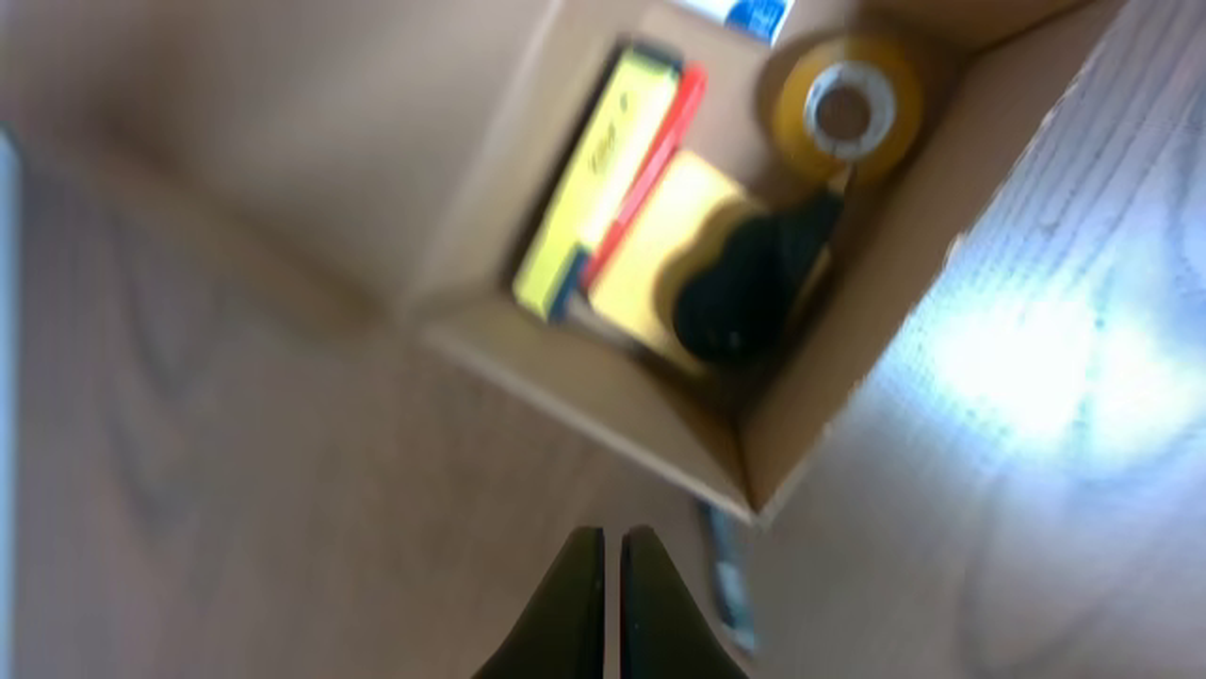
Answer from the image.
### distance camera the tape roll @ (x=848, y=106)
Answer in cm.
25.6 centimeters

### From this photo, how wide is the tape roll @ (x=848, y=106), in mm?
59 millimeters

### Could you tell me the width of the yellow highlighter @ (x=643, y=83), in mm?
25 millimeters

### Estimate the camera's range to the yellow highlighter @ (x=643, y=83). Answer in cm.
23.7 centimeters

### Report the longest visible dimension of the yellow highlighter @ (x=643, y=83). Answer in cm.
11.8 centimeters

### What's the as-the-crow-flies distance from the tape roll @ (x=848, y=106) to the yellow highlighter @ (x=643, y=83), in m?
0.089 meters

